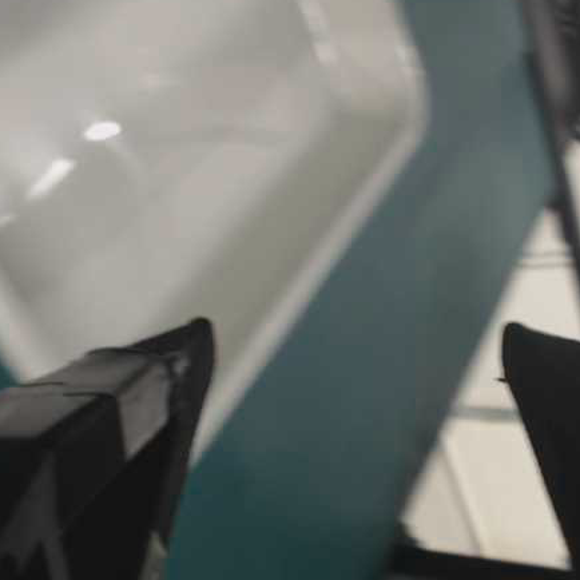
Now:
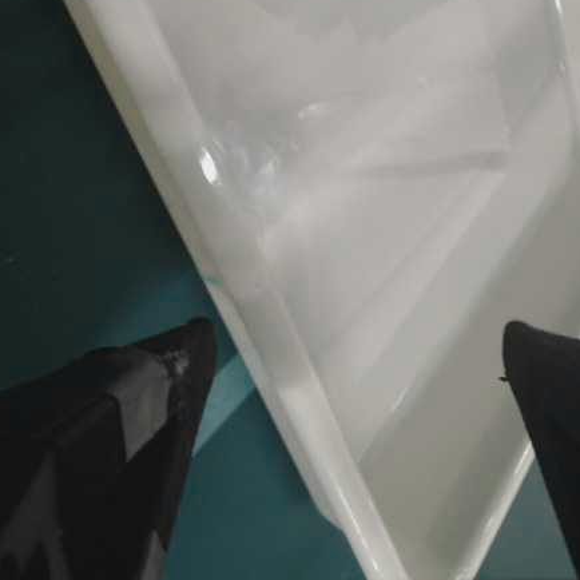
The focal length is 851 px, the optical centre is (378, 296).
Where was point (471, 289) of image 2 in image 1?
[210, 230]
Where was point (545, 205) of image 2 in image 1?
[295, 157]
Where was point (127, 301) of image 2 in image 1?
out of view
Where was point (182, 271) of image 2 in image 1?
out of view
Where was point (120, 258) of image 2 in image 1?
out of view
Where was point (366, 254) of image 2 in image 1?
[85, 197]
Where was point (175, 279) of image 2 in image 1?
out of view
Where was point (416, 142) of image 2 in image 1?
[136, 101]
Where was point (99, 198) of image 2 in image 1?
out of view
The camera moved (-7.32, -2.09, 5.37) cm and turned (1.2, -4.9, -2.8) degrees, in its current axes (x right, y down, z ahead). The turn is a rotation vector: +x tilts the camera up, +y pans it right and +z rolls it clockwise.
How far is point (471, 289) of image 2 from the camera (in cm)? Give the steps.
Same point in image 1: (210, 230)
Lens distortion: small
With the camera's turn undone = (210, 230) rotated by (-1.2, 4.9, 2.8) degrees = (288, 242)
Shift in x = 288 − 471 = -183 px
Pixels from centre = 288 − 378 = -90 px
Depth = (focal length × move right − pixels from centre × move ahead) / shift = (851 × (-7.32) − (-90) × 5.37) / (-183) = (-6229.32 − (-483.3)) / (-183) = -5746.02 / (-183) = 31.4 cm
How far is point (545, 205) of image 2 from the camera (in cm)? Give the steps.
Same point in image 1: (295, 157)
Lens distortion: small
With the camera's turn undone = (295, 157) rotated by (-1.2, 4.9, 2.8) degrees = (375, 174)
Shift in x = 375 − 545 = -170 px
Pixels from centre = 375 − 378 = -3 px
Depth = (focal length × move right − pixels from centre × move ahead) / shift = (851 × (-7.32) − (-3) × 5.37) / (-170) = (-6229.32 − (-16.11)) / (-170) = -6213.21 / (-170) = 36.5 cm
